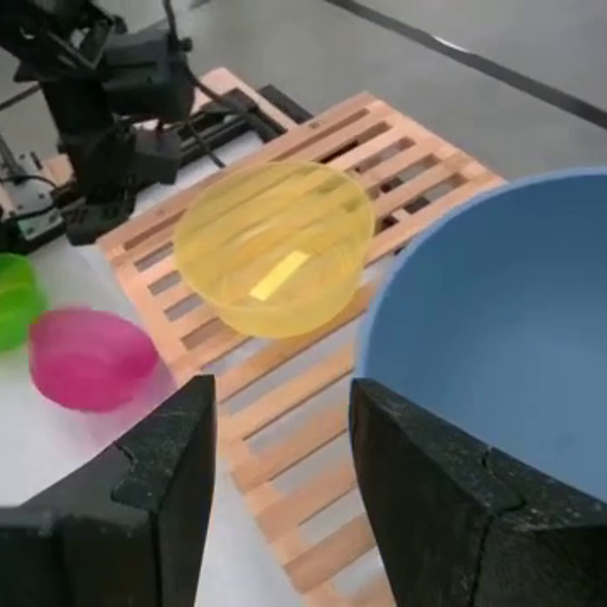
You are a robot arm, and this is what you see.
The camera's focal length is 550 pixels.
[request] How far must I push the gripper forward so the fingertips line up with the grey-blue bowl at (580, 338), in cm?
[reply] Approximately 9.2 centimetres.
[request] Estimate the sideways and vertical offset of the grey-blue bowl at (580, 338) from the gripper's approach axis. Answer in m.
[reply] 0.119 metres to the right, 0.028 metres down.
